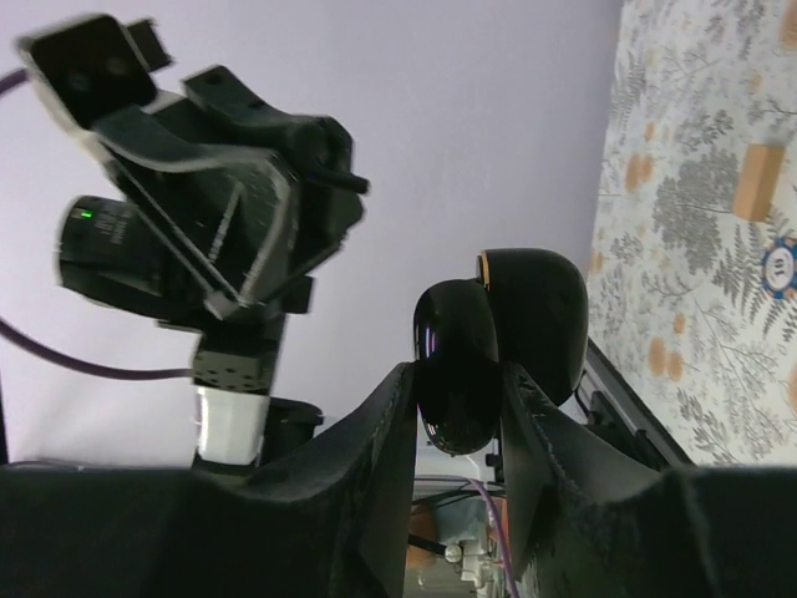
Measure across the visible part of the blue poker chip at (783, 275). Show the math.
Real size ~ 3.9 cm
Edges: (783, 238), (783, 298)
Size in pixels = 298 - 238 = 60 px
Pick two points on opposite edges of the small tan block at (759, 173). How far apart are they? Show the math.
Real size ~ 4.9 cm
Edges: (747, 220), (767, 146)
Size in pixels = sqrt((767 - 747)**2 + (220 - 146)**2) = 77 px
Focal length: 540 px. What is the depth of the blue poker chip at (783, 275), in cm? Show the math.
Depth = focal length * real size / size in pixels = 540 * 3.9 / 60 = 35.1 cm
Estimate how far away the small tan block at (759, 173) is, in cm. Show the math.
Depth = focal length * real size / size in pixels = 540 * 4.9 / 77 = 34.4 cm
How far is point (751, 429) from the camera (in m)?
0.373
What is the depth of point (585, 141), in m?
0.811
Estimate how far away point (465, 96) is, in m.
0.784
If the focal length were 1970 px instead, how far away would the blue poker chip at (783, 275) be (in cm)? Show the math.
Depth = focal length * real size / size in pixels = 1970 * 3.9 / 60 = 128.1 cm
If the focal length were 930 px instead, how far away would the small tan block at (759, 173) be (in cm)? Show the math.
Depth = focal length * real size / size in pixels = 930 * 4.9 / 77 = 59.2 cm
